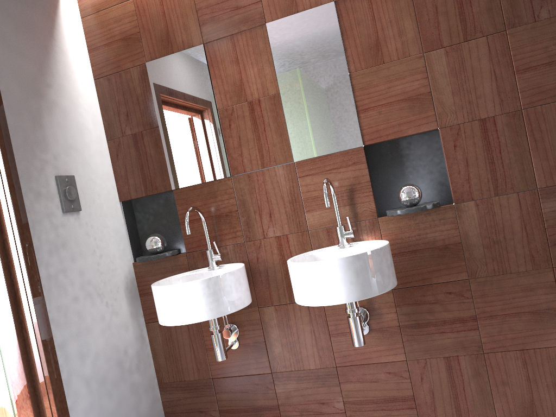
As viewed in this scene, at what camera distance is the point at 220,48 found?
2243mm

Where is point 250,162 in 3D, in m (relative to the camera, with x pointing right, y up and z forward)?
(-0.13, 0.22, 2.24)

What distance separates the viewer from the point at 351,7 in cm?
206

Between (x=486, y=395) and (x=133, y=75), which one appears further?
(x=133, y=75)

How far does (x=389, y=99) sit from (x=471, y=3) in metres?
0.48

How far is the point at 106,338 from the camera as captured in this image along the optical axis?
2177 millimetres

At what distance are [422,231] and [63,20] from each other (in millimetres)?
1946

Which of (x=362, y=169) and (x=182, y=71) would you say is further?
(x=182, y=71)

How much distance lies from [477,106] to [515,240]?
56cm

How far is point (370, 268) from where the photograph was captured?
69.1 inches

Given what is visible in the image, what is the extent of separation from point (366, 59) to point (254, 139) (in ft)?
1.99

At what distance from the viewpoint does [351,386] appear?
2.18 metres

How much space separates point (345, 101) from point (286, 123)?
276mm

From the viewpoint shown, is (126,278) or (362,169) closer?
(362,169)

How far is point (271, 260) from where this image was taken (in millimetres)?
2247

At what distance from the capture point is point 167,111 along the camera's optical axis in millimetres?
2340

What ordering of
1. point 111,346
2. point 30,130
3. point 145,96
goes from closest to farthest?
point 30,130, point 111,346, point 145,96

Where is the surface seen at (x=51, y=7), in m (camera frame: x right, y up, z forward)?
(-1.06, 0.94, 2.25)

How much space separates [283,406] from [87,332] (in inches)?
38.0

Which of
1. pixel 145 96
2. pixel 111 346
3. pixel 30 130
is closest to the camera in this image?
pixel 30 130

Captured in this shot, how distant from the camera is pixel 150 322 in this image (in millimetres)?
2467

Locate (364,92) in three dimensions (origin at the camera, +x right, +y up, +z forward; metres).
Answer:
(0.37, 0.50, 2.07)

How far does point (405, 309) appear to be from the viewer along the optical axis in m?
2.08
